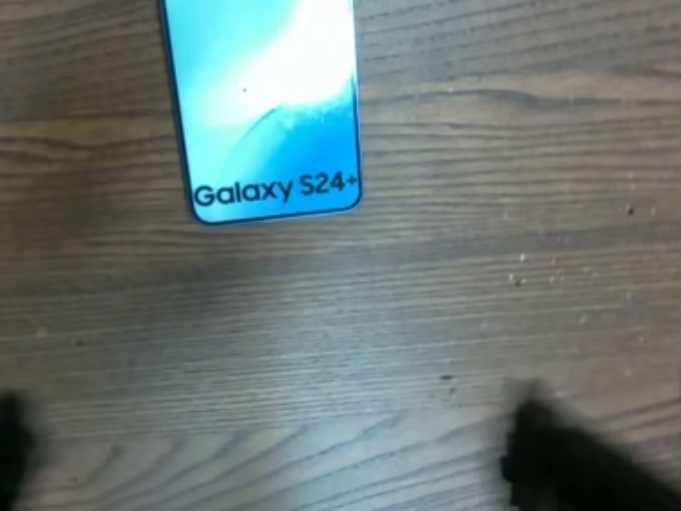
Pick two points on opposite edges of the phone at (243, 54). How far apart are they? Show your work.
Actual size ≈ 7.4 cm
Edge pixels: (169, 59), (353, 48)
Apparent size = √((353 - 169)² + (59 - 48)²) = 184 px
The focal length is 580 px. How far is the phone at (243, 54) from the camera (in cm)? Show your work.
Depth = focal length × actual size / apparent size = 580 × 7.4 / 184 = 23.3 cm
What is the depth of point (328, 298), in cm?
27.4
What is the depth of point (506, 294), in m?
0.279
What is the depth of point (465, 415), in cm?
29.6
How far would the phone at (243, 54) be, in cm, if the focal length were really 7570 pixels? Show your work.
Depth = focal length × actual size / apparent size = 7570 × 7.4 / 184 = 304.4 cm
